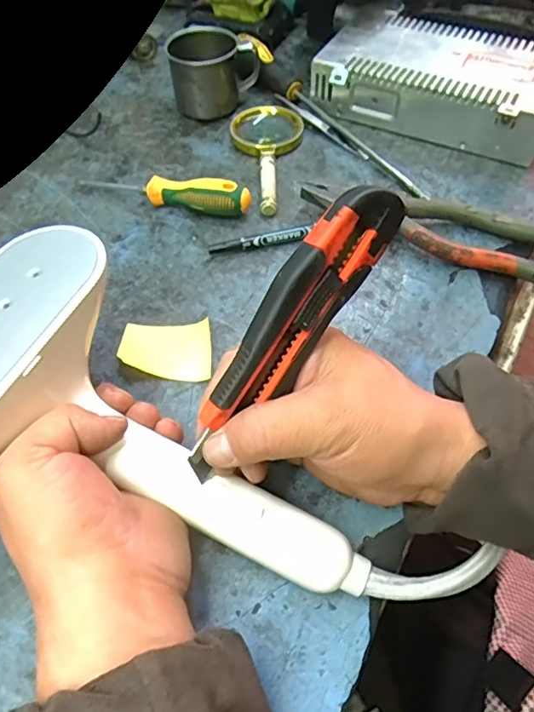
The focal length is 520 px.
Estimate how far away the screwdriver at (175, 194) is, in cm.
44.4
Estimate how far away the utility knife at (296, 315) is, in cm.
25.5
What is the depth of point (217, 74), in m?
0.48
